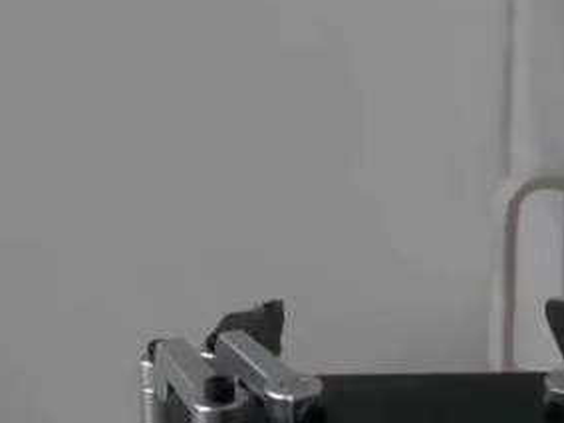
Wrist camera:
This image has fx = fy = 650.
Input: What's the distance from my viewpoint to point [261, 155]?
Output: about 64.0 cm
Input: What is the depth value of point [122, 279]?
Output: about 69.0 cm
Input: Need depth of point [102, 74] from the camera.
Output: about 64.4 cm
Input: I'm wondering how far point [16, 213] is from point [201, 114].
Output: about 21.1 cm
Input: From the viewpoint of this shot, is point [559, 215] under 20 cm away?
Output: nope
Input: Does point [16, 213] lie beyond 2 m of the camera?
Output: nope
